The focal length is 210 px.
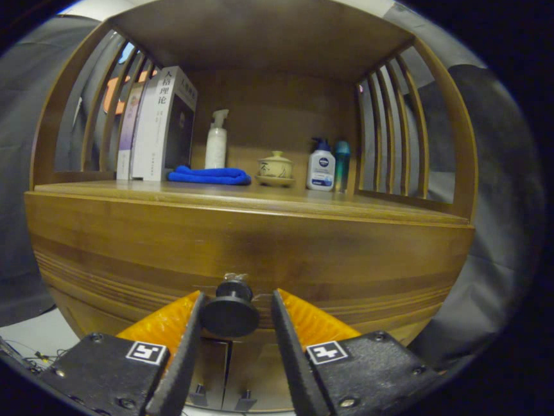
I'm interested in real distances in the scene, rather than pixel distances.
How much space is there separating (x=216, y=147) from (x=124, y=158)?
0.627 feet

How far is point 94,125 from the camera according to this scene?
20.0 centimetres

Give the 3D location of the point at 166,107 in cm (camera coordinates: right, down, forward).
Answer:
(-18.0, -20.1, 27.7)

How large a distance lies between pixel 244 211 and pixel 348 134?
1.515ft

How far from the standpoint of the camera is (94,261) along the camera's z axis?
120 millimetres

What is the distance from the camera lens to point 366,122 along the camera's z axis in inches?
16.96

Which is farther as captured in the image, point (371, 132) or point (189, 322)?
point (371, 132)

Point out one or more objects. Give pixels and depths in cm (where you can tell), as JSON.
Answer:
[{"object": "table", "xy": [390, 210]}, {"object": "blue cloth", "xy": [209, 175], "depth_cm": 32.7}, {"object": "drawer", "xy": [249, 254], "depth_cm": 13.4}, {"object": "round knob", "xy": [230, 310], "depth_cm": 10.1}]

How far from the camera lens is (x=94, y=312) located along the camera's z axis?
0.401 ft

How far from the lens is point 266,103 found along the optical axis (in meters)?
0.445

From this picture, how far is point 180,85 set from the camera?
0.294 metres

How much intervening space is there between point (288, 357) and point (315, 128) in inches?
20.04

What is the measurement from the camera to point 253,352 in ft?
0.475

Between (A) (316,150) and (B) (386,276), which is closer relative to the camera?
(B) (386,276)

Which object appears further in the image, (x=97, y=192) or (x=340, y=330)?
(x=97, y=192)

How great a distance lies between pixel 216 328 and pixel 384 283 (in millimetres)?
140

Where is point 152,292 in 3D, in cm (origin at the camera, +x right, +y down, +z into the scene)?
(-9.7, 7.9, 13.0)

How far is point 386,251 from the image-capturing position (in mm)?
145
